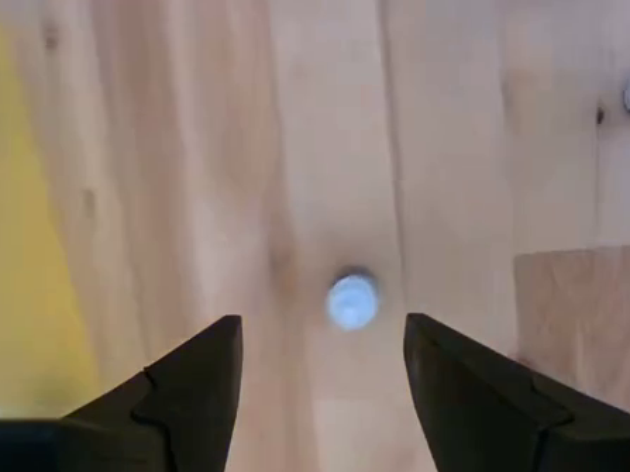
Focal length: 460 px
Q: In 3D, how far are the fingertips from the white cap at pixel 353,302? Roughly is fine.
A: 0.05 meters
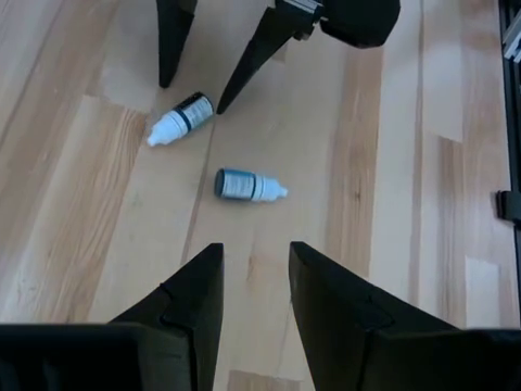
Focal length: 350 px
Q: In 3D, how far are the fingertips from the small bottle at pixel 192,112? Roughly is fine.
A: 0.15 meters
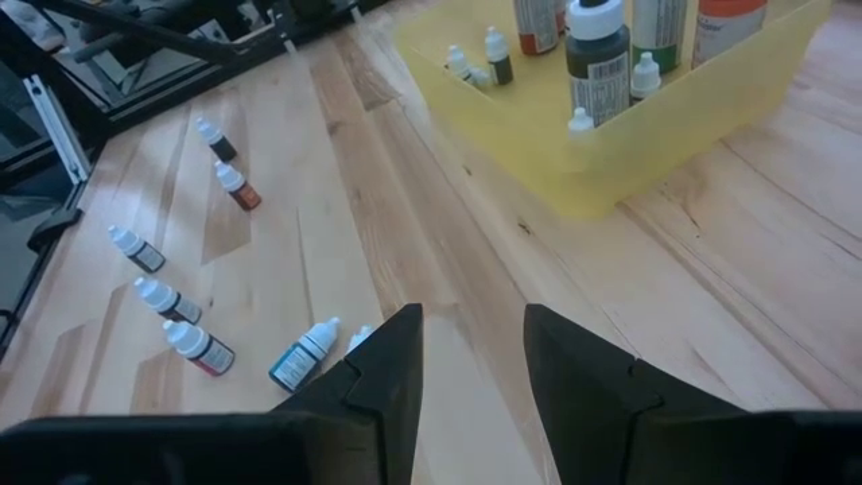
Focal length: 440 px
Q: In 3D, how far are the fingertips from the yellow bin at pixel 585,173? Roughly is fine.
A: 0.15 meters
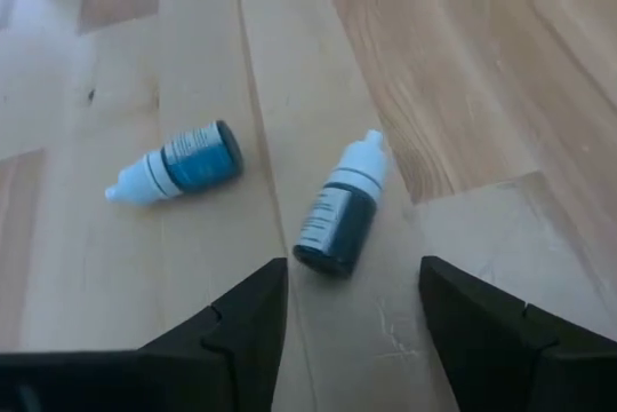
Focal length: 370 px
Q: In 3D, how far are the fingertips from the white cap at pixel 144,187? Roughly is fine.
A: 0.07 meters
